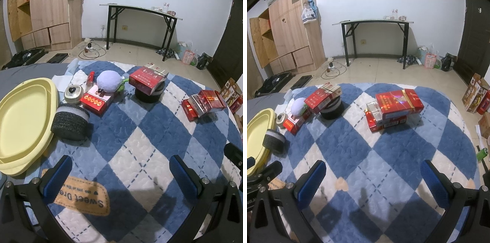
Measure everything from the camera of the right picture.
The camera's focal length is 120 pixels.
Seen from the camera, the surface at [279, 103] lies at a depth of 45.1 centimeters.
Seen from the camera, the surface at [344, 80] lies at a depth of 138.3 centimeters.
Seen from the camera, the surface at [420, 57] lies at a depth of 153.5 centimeters.
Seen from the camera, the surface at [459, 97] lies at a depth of 108.8 centimeters.
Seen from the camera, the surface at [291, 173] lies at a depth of 24.2 centimeters.
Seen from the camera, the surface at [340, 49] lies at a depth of 173.9 centimeters.
